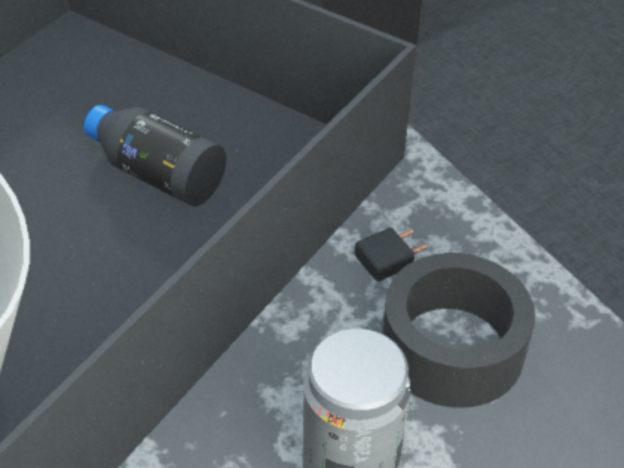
- Estimate how far from the lens the jar at (x=354, y=418) is.
- The jar at (x=354, y=418) sits about 61.2 cm away.
- Estimate how far from the lens the charger at (x=385, y=253) is.
- The charger at (x=385, y=253) sits about 82.4 cm away.
- Estimate how far from the lens the spot at pixel (x=312, y=75) is.
- The spot at pixel (x=312, y=75) sits about 92.3 cm away.
